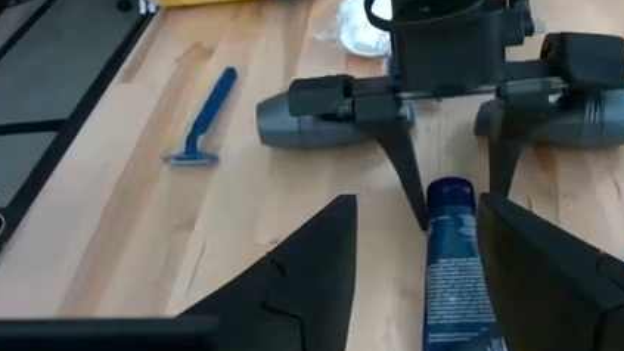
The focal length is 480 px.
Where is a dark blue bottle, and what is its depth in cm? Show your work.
Position in the image: (458, 317)
Edges: (457, 346), (463, 178)
Size in the image = sqrt((463 - 457)^2 + (346 - 178)^2) = 168 px
True size ≈ 9.3 cm
Depth = focal length * true size / size in the image = 480 * 9.3 / 168 = 26.6 cm
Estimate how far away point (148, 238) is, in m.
0.324
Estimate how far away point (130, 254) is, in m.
0.318
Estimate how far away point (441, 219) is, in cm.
27.2
